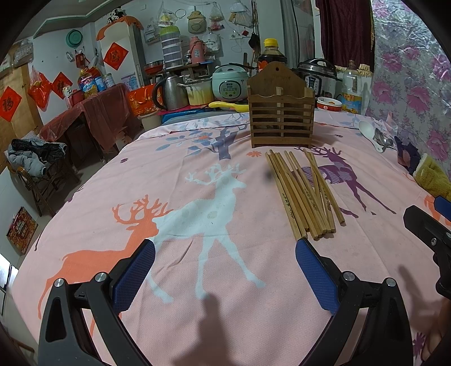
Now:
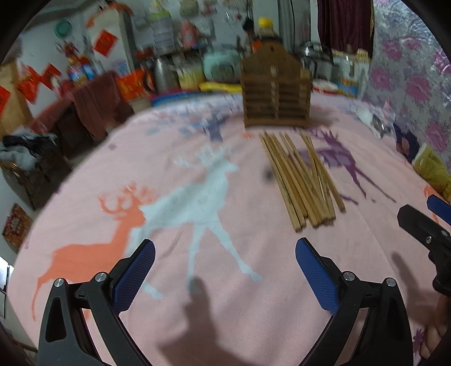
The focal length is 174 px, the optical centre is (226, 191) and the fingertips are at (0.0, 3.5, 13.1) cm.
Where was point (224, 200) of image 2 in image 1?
[232, 215]
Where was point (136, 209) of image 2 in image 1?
[149, 220]
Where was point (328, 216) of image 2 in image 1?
[328, 229]
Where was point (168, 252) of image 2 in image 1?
[179, 260]
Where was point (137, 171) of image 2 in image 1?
[148, 184]
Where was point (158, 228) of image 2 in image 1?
[170, 239]
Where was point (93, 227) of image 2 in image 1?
[105, 235]
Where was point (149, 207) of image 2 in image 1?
[161, 219]
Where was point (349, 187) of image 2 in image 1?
[349, 201]
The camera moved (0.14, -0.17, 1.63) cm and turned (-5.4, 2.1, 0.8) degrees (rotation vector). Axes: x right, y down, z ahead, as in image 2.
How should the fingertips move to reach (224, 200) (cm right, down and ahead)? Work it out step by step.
Same point in image 1: (232, 215)
Lens distortion: small
Without the rotation = (232, 215) rotated by (5.4, -2.1, -0.8) degrees = (226, 198)
Shift in x = 226 - 224 = 2 px, too small to triangulate
Estimated depth ≈ 19.5 cm
Right of the camera = (x - centre x) * depth / focal length = (224 - 226) * 19.5 / 174 = -0.2 cm
Down from the camera = (y - centre y) * depth / focal length = (200 - 191) * 19.5 / 174 = 1.0 cm
Offset = (right, down, depth) - fingertips = (-0.2, 1.0, 19.5) - (0.0, 3.5, 13.1) = (-0.2, -2.5, 6.4) cm
Between the fingers? no
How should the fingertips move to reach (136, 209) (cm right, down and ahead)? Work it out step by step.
Same point in image 1: (149, 220)
Lens distortion: too large to triangulate
Estimated depth ≈ 19.2 cm
Right of the camera ≈ -11.0 cm
Down from the camera ≈ 2.2 cm
Offset = (right, down, depth) - fingertips = (-11.0, 2.2, 19.2) - (0.0, 3.5, 13.1) = (-11.0, -1.3, 6.1) cm
Between the fingers? no
